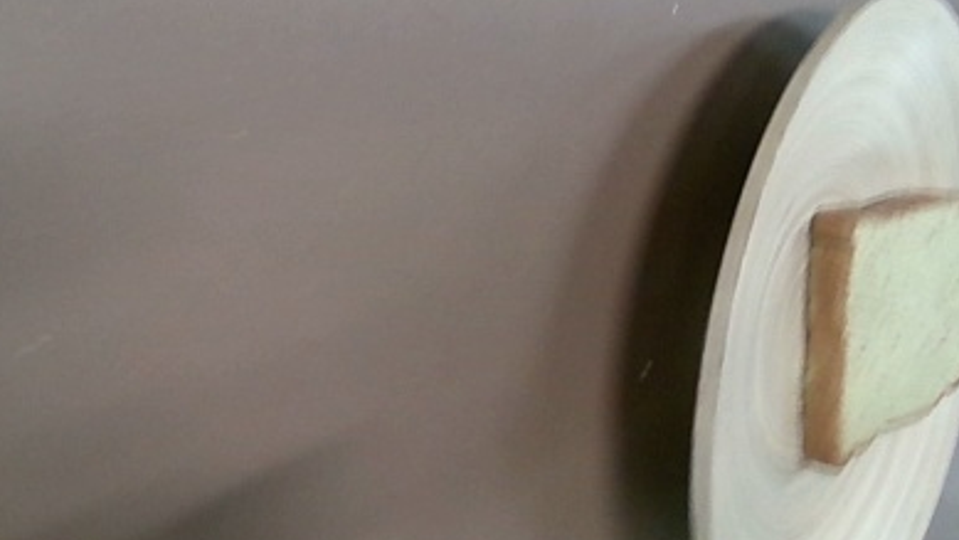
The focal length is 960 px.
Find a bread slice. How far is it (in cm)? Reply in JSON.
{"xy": [901, 262], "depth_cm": 37.0}
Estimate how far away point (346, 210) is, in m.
0.221
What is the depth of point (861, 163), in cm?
37.0
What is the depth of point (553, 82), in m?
0.274
